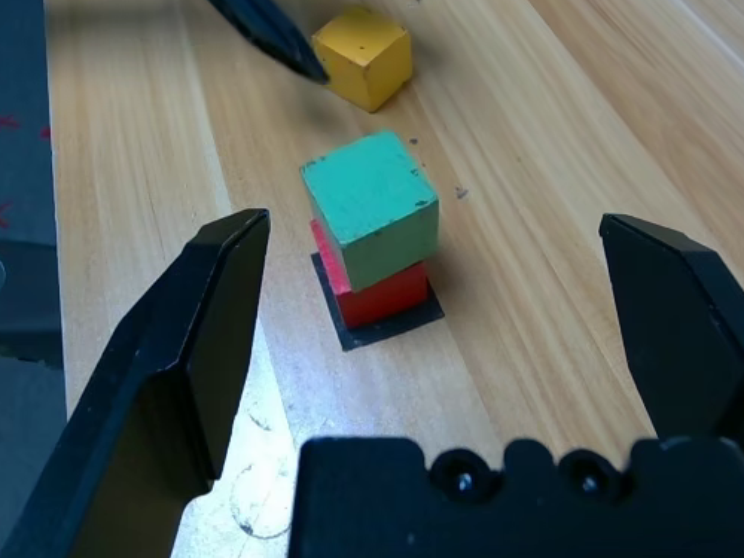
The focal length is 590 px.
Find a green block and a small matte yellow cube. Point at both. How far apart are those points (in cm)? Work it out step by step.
Green block: pixel (372, 197), depth ≈ 21.4 cm
Small matte yellow cube: pixel (362, 48), depth ≈ 31.9 cm
Difference in the image plane ≈ 8.2 cm
Depth difference = 31.9 - 21.4 = 10.5 cm
Straight-line distance = sqrt(difference in the image plane^2 + depth difference^2) = sqrt(8.2^2 + 10.5^2) = 13.3 cm
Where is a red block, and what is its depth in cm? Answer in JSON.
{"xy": [396, 293], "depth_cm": 25.5}
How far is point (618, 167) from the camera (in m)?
0.310
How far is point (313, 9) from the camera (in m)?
0.398
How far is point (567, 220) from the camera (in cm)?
29.4
